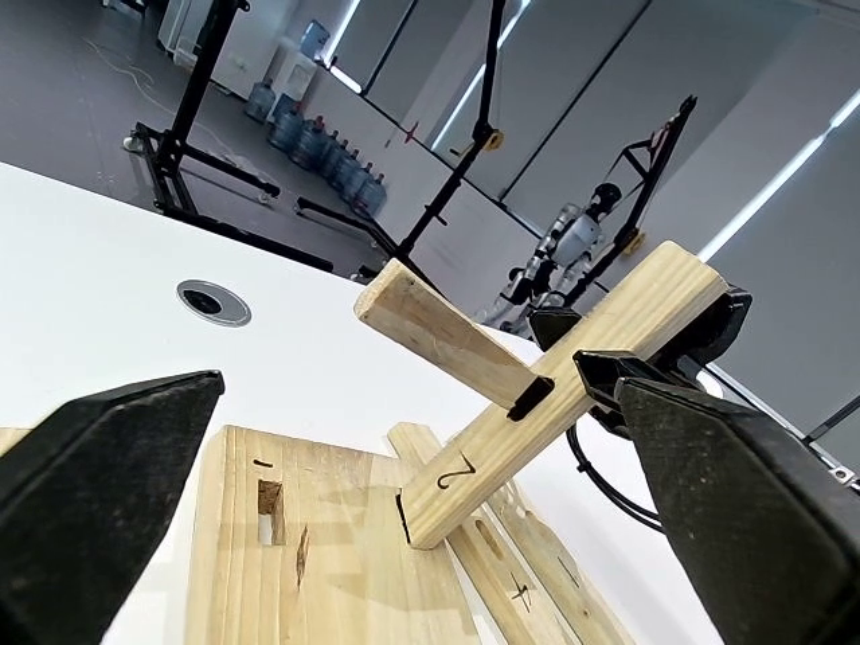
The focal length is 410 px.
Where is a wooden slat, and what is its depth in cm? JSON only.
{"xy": [413, 305], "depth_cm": 16.3}
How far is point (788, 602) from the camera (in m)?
0.053
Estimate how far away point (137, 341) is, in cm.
26.0
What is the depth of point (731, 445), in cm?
6.3
